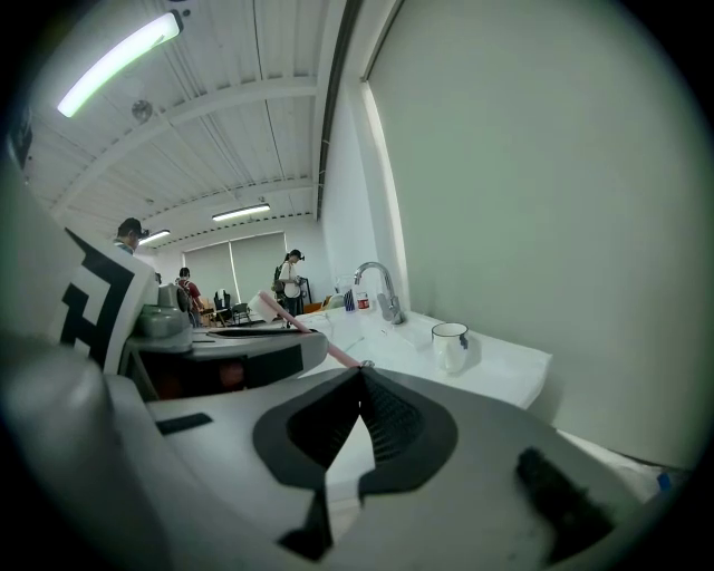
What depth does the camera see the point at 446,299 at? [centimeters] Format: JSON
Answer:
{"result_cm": 67.5}
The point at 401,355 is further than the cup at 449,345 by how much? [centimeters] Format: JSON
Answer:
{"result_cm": 21.4}
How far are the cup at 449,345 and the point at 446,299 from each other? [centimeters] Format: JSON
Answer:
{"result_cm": 42.7}
